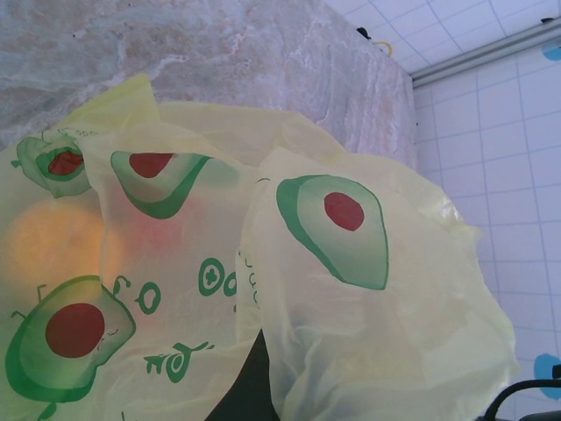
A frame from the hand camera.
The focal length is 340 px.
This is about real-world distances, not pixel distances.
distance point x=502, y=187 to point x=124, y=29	74cm
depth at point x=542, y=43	67cm
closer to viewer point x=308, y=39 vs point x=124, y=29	point x=124, y=29
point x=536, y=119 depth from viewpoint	68cm
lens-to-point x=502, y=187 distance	71cm
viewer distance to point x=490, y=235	72cm
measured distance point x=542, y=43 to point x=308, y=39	52cm
